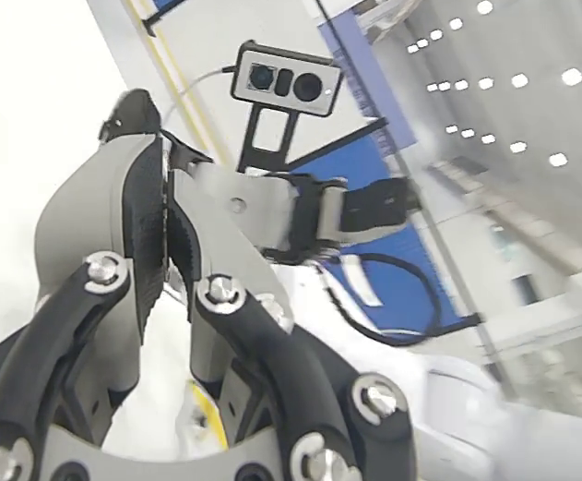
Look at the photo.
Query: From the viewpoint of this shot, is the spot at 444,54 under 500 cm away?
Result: no
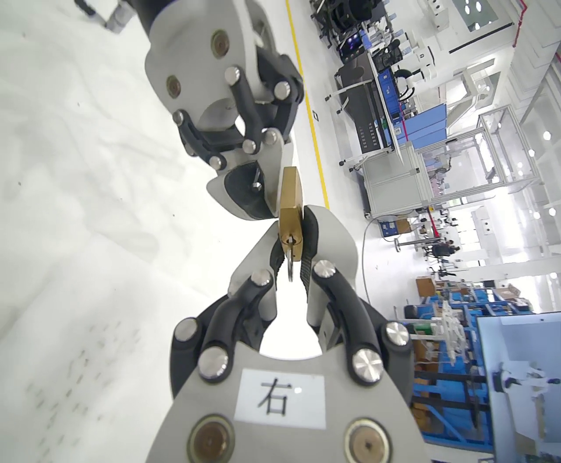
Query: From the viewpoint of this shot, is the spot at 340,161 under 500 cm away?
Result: yes
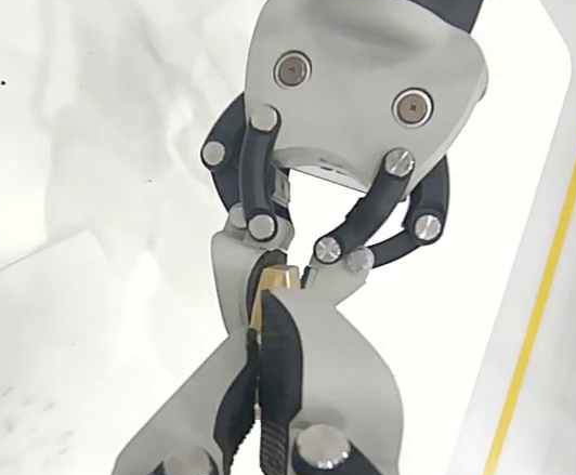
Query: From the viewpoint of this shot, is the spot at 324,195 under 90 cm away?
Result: yes
